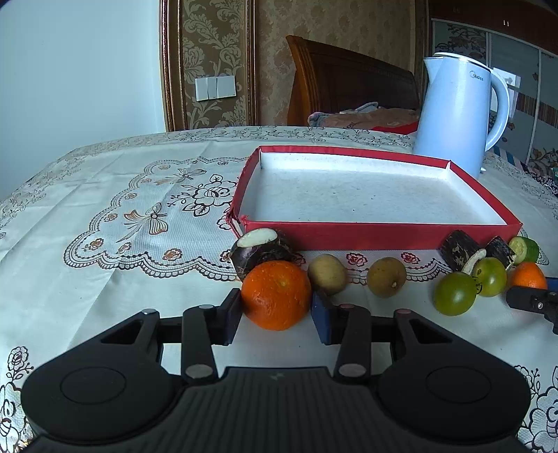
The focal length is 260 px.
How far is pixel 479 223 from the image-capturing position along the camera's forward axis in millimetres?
260

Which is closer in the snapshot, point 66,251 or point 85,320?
point 85,320

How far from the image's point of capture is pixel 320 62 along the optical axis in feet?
3.697

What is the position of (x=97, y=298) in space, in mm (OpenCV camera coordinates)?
(-142, 54, 169)

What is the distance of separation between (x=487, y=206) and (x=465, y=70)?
0.803 feet

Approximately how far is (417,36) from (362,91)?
1580 millimetres

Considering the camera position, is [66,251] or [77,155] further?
[77,155]

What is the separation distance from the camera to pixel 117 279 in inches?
7.38

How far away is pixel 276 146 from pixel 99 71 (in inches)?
30.87

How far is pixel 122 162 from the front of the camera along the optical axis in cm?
43.2

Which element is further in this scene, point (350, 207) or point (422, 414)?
point (350, 207)

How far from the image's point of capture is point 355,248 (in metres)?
0.220

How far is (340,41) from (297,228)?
64.66 inches

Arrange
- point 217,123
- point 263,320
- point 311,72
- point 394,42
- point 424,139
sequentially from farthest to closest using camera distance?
point 394,42 > point 311,72 > point 217,123 > point 424,139 > point 263,320

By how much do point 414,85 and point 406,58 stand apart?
0.313m

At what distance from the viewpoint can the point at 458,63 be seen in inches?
11.48

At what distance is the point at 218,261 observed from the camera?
21.2cm

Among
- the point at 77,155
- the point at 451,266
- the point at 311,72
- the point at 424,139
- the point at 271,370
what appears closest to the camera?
the point at 271,370

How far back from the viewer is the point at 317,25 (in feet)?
3.633

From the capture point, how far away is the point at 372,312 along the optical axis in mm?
168

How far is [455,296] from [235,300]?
14.7cm

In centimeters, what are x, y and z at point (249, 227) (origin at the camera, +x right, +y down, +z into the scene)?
(-2.0, -0.3, 20.0)

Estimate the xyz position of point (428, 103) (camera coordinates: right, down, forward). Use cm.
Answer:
(28.2, -23.6, 37.9)
